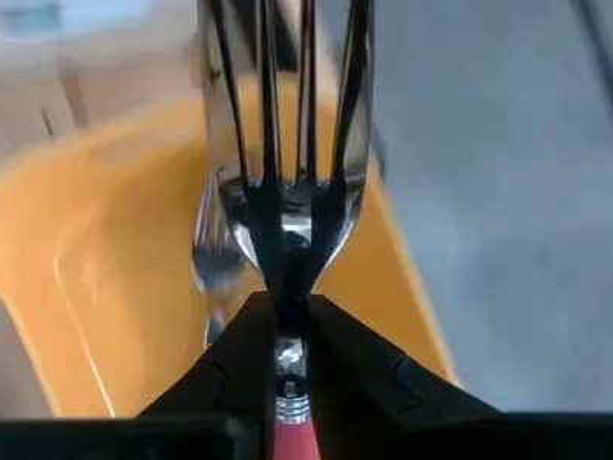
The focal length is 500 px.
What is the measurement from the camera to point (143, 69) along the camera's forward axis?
9.45 inches

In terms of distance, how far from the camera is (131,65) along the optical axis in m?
0.238

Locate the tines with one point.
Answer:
(270, 105)

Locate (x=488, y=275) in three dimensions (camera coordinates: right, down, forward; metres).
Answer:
(0.378, 0.095, 1.102)

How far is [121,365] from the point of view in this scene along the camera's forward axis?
0.736 ft

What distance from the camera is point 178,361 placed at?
233 millimetres

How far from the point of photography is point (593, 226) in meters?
1.218

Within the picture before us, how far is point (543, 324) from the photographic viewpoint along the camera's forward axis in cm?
113.6

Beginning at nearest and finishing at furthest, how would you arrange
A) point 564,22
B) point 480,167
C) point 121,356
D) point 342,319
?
point 342,319, point 121,356, point 480,167, point 564,22

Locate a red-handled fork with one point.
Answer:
[284,181]

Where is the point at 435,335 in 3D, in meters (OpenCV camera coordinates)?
(0.048, 0.040, 0.196)

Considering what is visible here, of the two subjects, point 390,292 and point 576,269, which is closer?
point 390,292

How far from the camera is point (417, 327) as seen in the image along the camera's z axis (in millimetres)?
199

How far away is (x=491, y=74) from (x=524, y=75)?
9.2 centimetres

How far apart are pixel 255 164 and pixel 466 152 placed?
108.4cm

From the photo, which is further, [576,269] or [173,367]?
[576,269]

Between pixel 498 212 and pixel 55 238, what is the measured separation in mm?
1061

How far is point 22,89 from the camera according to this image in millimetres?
220

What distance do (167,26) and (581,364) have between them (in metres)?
1.207
